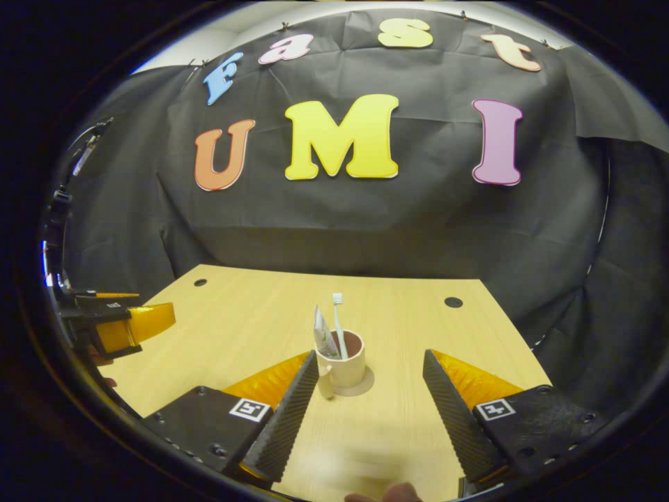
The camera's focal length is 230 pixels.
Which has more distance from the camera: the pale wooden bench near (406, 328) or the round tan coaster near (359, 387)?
The pale wooden bench
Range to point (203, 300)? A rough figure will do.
60 cm
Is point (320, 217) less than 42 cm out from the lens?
No
